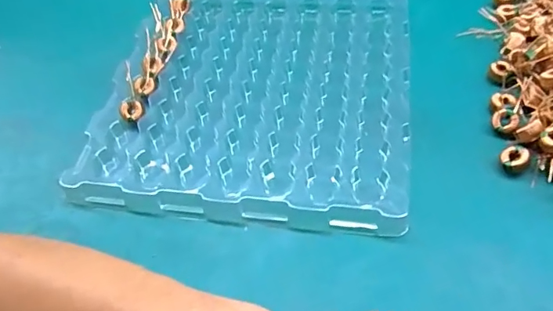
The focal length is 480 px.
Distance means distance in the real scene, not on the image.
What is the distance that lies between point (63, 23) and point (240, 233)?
1.438ft

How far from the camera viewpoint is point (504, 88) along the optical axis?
1.435 ft

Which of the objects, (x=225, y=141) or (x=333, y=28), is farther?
(x=333, y=28)

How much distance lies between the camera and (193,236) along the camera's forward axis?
393 mm

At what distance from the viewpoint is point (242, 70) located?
0.48m

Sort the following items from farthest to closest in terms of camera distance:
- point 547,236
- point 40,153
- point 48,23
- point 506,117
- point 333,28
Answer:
point 48,23 → point 333,28 → point 40,153 → point 506,117 → point 547,236

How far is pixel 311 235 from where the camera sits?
0.38m

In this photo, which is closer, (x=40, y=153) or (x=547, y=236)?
(x=547, y=236)

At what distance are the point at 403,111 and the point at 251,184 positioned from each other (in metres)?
0.15

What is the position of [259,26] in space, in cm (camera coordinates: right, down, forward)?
(-1.8, -14.0, 51.8)

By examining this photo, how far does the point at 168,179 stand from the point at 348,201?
0.15 metres

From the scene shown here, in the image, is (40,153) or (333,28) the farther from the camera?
(333,28)

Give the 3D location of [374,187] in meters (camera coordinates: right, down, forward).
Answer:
(0.078, 0.026, 0.383)

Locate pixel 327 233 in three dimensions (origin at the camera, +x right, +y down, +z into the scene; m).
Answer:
(0.040, 0.061, 0.374)

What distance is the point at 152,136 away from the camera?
434 millimetres

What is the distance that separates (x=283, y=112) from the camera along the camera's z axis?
1.468 ft

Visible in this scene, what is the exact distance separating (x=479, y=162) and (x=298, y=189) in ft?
0.52

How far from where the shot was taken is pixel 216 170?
1.337 ft

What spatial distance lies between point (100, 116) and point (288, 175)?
0.617 ft

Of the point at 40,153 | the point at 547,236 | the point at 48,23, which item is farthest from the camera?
the point at 48,23

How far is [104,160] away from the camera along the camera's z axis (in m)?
0.42

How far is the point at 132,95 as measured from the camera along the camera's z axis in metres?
0.46

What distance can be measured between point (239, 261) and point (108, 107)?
0.19 m
